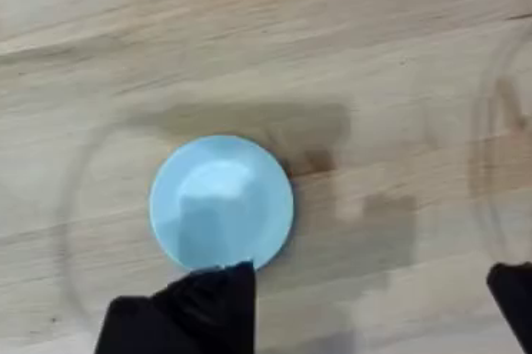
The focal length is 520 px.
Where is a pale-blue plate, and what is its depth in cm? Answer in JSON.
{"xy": [223, 203], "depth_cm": 42.2}
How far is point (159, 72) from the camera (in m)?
0.410
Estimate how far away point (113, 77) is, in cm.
40.9
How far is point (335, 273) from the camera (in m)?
0.438
